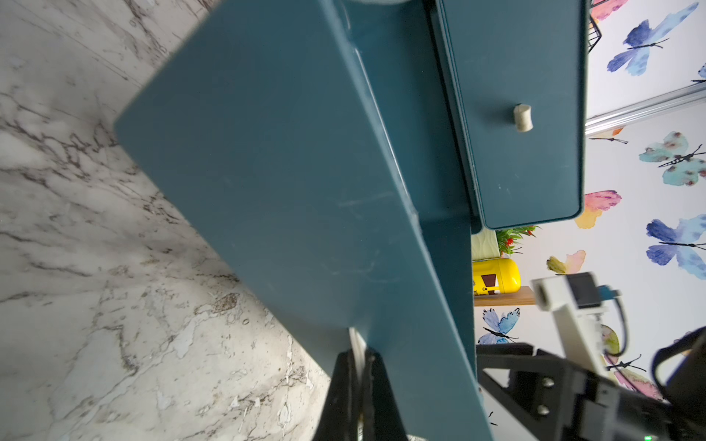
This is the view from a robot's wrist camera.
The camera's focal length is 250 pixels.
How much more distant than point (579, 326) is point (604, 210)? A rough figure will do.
45 centimeters
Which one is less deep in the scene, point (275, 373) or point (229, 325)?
point (229, 325)
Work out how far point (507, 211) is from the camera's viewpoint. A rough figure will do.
22 centimeters
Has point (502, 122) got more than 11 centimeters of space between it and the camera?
yes
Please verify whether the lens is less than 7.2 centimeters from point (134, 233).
no
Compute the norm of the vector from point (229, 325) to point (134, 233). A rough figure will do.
7 centimeters
